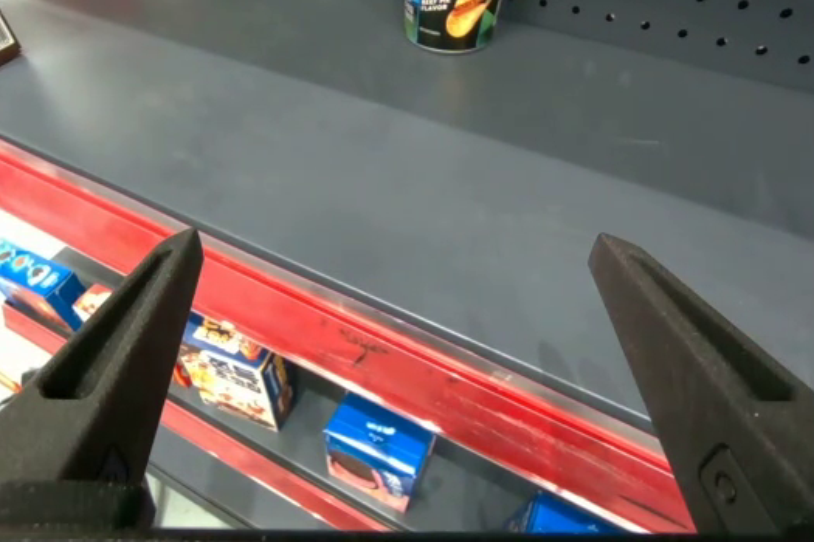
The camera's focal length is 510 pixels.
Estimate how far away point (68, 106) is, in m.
0.35
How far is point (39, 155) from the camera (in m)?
0.32
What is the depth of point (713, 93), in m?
0.37
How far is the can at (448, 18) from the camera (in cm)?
39.7
